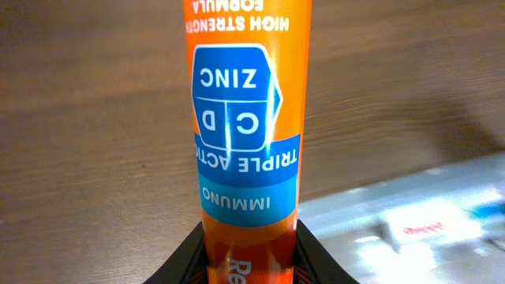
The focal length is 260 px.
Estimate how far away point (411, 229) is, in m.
0.26
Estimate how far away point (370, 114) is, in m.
0.29
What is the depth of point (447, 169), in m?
0.29
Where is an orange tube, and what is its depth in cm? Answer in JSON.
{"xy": [248, 35], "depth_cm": 5.5}
